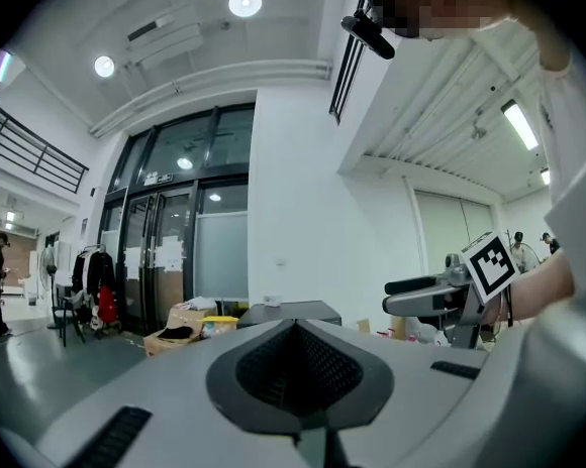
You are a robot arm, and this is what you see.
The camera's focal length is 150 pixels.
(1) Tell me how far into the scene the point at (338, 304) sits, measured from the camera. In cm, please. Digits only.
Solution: 159.4
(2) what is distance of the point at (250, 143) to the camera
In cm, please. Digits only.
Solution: 255.3
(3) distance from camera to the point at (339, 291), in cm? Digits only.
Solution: 162.6
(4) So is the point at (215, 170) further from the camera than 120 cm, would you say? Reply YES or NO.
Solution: YES.
